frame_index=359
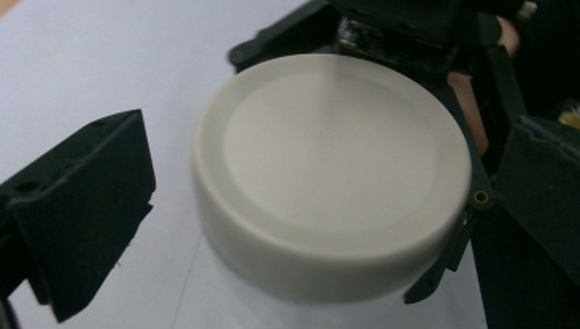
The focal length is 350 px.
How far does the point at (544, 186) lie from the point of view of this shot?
7.0 centimetres

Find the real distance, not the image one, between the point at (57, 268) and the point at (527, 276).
28.6 centimetres

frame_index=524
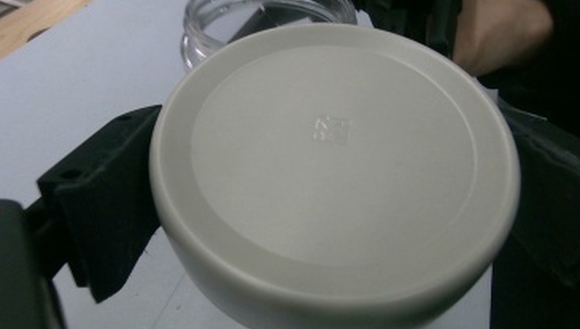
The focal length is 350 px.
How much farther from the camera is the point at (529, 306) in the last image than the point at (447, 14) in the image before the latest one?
12.6 centimetres

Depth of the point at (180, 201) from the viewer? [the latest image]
6.9 centimetres

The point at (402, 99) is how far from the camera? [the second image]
8.3 centimetres

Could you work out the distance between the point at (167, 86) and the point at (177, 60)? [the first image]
4.0 centimetres

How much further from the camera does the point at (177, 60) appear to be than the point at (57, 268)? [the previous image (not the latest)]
30.9 centimetres

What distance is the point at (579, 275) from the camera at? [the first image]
6.5 centimetres

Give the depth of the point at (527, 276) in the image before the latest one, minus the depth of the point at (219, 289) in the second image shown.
17.7 centimetres

